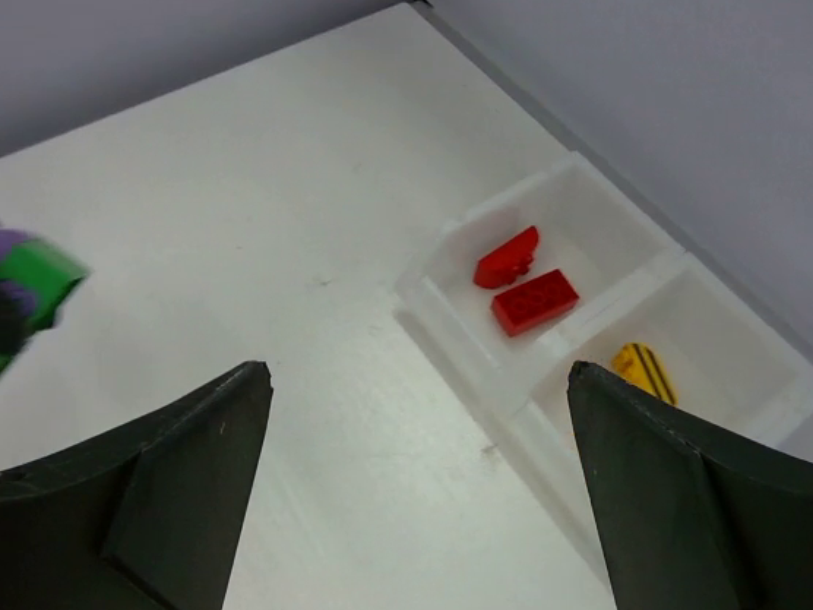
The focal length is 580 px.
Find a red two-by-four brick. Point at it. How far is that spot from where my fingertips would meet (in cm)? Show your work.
Where the fingertips would meet: pixel (416, 374), depth ≈ 14.9 cm
Red two-by-four brick: pixel (546, 296), depth ≈ 45.6 cm
Ahead = object depth - fingertip depth = 45.6 - 14.9 = 30.7 cm
Right of the fingertips ≈ 10.3 cm
Down from the fingertips ≈ -1.8 cm
Straight-line distance = √(ahead² + right² + down²) = √(30.7² + 10.3² + (-1.8)²) = 32.4 cm
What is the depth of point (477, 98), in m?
0.606
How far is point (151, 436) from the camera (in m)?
0.094
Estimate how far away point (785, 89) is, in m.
0.391
